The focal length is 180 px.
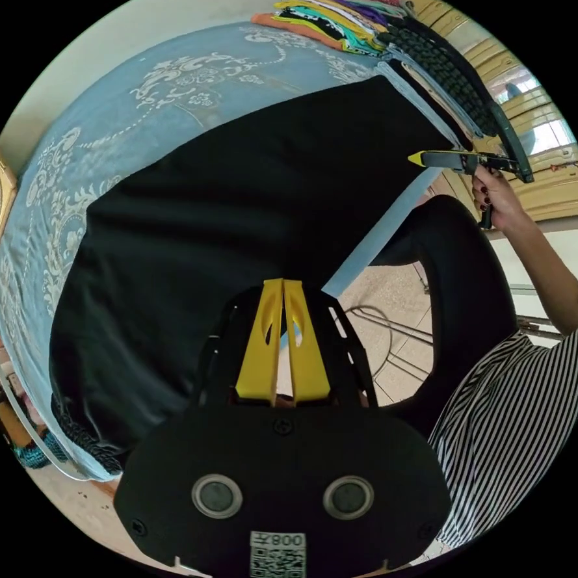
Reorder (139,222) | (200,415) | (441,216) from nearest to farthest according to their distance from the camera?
(200,415), (139,222), (441,216)

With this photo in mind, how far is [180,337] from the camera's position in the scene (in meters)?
0.233

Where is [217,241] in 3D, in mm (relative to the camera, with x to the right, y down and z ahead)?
(-98, -65, 234)

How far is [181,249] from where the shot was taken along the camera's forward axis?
0.225m

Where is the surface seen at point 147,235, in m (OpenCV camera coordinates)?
(-0.208, -0.079, 0.212)

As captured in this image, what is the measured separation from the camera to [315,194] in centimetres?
25.8

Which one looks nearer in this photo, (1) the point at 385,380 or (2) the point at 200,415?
(2) the point at 200,415

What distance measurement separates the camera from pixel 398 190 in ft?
0.968

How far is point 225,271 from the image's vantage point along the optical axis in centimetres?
24.0

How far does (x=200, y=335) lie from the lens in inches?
9.38

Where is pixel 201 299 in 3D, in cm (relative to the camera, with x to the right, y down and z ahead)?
(-12.2, 1.4, 23.6)

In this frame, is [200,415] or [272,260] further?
[272,260]

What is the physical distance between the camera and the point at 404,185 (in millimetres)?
299

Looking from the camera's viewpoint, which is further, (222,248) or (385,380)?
(385,380)

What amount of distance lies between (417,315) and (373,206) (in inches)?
48.96

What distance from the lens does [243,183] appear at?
23.9 cm

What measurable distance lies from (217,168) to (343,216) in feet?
0.691

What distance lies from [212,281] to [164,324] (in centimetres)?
10.0

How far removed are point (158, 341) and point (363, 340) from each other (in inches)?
43.01

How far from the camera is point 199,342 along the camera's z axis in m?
0.238

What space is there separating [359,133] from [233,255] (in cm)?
34.5

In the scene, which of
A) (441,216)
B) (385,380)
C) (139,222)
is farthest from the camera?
(385,380)

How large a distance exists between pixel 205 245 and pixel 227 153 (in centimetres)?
15.5
